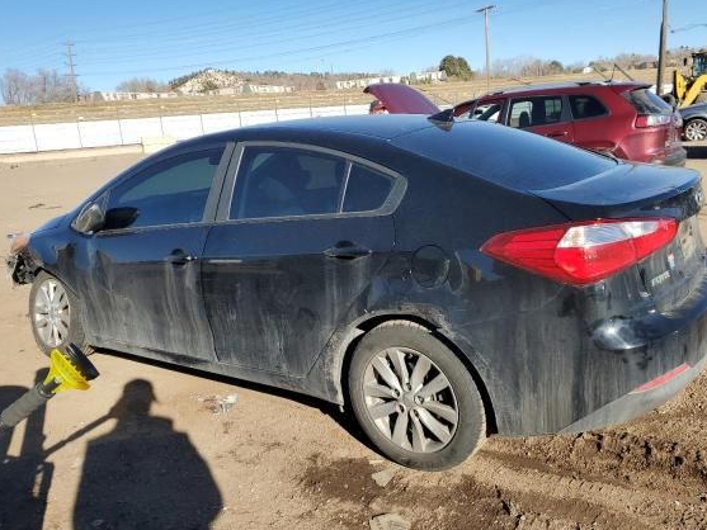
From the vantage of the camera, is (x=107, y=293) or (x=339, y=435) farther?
(x=107, y=293)

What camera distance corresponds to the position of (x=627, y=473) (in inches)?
120

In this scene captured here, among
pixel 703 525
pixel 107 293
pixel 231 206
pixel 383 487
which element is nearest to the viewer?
pixel 703 525

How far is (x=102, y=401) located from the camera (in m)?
4.29

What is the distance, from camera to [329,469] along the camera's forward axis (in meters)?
3.32

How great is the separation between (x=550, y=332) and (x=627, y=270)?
40cm

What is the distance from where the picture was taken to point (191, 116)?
41777mm

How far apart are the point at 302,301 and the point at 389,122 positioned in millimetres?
1156

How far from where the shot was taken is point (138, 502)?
3123 mm

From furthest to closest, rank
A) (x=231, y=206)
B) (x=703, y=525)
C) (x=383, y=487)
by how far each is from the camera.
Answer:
1. (x=231, y=206)
2. (x=383, y=487)
3. (x=703, y=525)

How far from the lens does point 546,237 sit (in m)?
2.68

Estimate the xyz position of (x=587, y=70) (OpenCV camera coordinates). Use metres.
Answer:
(26.65, -22.22, 76.77)

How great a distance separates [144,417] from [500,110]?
302 inches

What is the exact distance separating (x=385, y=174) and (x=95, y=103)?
6935 centimetres

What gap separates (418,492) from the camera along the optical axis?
120 inches

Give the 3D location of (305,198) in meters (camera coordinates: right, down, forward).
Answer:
(-0.24, -0.34, 3.42)

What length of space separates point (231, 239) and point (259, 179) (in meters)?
0.36

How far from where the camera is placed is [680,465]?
3.04m

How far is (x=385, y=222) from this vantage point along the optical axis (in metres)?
3.06

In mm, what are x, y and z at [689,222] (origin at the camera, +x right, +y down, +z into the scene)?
(1568, -198, 3117)

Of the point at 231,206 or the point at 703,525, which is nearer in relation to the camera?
the point at 703,525

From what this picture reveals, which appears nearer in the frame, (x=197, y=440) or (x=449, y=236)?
(x=449, y=236)

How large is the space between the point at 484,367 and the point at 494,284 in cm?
36
